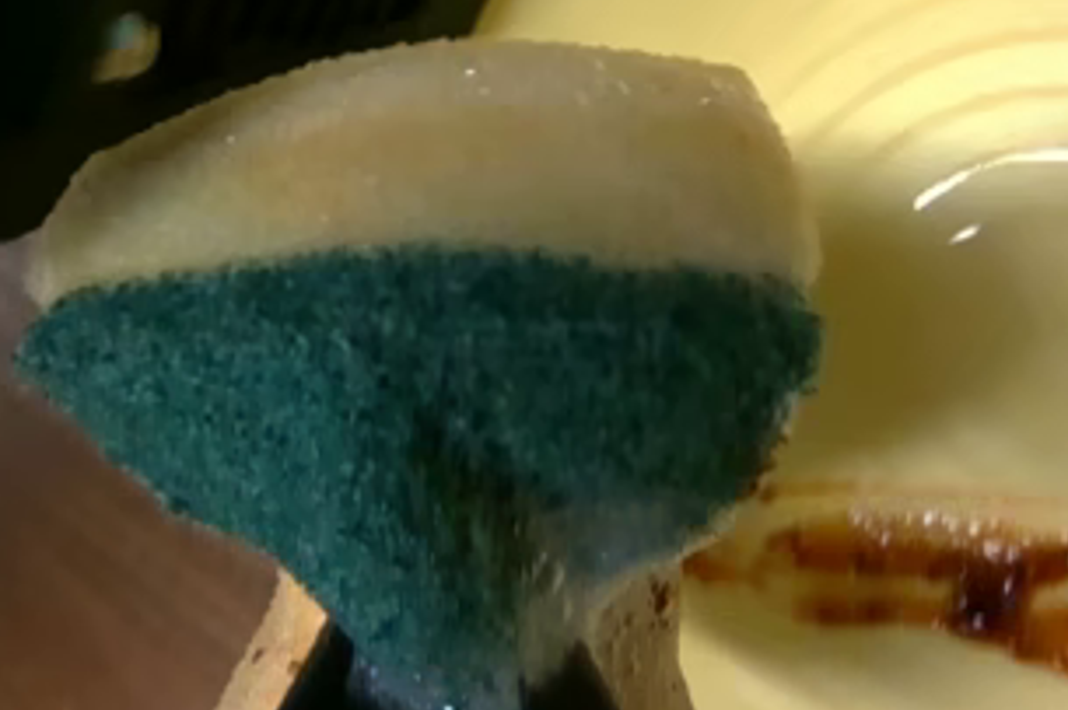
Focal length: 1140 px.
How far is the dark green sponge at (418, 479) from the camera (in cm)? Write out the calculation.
Physical size ≈ 2.6 cm
Opposite edges: (418, 250), (418, 680)
Apparent size = 680 - 250 = 430 px
Depth = focal length · physical size / apparent size = 1140 · 2.6 / 430 = 6.9 cm
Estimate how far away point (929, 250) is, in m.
0.146
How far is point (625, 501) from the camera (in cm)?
7.3
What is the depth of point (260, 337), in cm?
6.8
